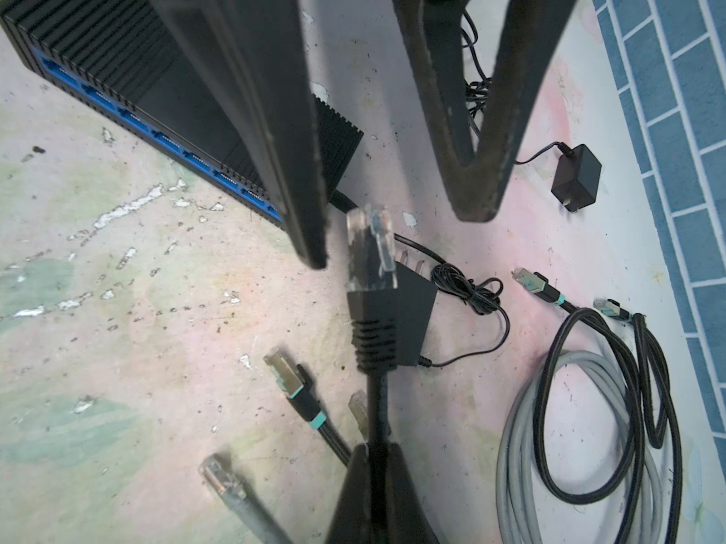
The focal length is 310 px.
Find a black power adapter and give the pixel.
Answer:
(406, 305)

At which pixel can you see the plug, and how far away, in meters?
(371, 249), 0.082 meters

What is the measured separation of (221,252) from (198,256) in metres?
0.011

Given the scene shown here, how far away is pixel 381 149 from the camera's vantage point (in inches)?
8.82

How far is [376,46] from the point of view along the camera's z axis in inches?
9.53

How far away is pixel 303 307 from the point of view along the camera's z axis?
0.176 meters

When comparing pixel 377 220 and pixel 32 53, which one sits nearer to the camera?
pixel 377 220

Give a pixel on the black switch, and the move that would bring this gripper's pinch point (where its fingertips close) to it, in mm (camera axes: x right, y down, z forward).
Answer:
(158, 94), offset (-93, -128, 51)

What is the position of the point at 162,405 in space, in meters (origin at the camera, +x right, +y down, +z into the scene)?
(-0.091, 0.057, 0.140)

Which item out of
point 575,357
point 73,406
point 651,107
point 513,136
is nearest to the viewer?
point 513,136

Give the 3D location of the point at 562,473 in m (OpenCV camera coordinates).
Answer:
(0.164, 0.154, 0.239)

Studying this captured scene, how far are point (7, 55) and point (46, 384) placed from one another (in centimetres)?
13.6

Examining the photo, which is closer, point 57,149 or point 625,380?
point 57,149

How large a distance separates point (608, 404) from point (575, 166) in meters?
0.218

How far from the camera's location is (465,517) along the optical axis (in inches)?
7.64

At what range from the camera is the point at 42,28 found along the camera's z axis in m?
0.129

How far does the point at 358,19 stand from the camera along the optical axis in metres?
0.239

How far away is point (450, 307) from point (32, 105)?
0.799 ft

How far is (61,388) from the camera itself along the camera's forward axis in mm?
128

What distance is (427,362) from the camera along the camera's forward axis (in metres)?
0.185
